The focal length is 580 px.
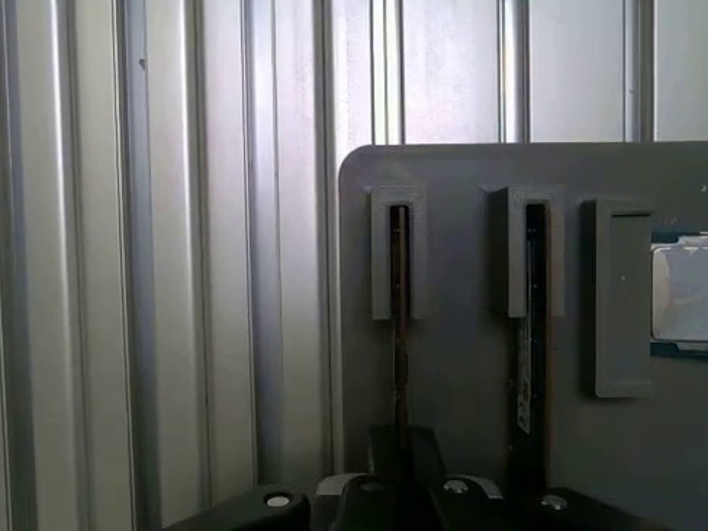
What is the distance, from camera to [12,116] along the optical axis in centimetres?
17.8

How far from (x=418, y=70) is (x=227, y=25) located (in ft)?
0.199

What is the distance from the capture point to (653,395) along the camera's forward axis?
172 millimetres

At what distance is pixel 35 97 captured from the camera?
17.8cm

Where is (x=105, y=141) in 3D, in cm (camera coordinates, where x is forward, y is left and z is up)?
(17.8, 7.7, 3.9)

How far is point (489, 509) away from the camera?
0.101 meters

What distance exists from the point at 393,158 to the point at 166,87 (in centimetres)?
7.4

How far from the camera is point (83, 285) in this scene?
0.180m

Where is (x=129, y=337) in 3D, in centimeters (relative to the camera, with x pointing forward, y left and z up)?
(18.1, 7.1, -2.3)

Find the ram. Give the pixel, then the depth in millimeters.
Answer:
(399, 305), 162 millimeters

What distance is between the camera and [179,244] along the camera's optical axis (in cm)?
17.9

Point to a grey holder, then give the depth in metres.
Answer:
(460, 176), 0.168 metres

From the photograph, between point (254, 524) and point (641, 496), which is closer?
point (254, 524)

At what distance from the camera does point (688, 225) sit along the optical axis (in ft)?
0.551

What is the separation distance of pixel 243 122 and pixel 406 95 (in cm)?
5.1

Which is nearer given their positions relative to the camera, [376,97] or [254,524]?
[254,524]

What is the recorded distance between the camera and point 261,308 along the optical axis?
0.591ft

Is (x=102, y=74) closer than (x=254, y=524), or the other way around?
(x=254, y=524)

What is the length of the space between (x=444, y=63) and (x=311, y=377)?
0.106 metres
